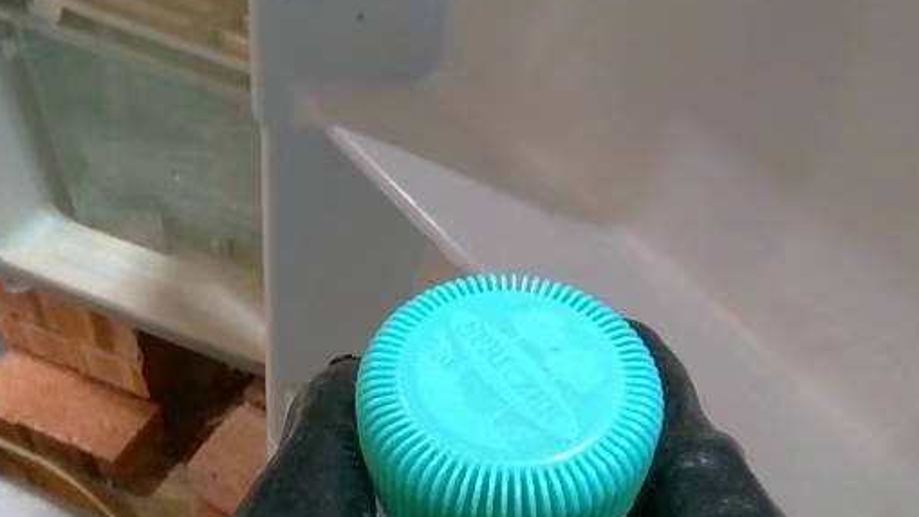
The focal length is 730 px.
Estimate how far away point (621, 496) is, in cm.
6.9
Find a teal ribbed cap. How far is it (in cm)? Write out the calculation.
Pixel: (513, 396)
Endpoints: (360, 430), (658, 430)
Size in the image = 658 - 360 = 298 px
Physical size ≈ 2.9 cm
Distance = focal length * physical size / size in the image = 730 * 2.9 / 298 = 7.1 cm
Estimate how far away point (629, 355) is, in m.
0.077
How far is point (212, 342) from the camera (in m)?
0.724
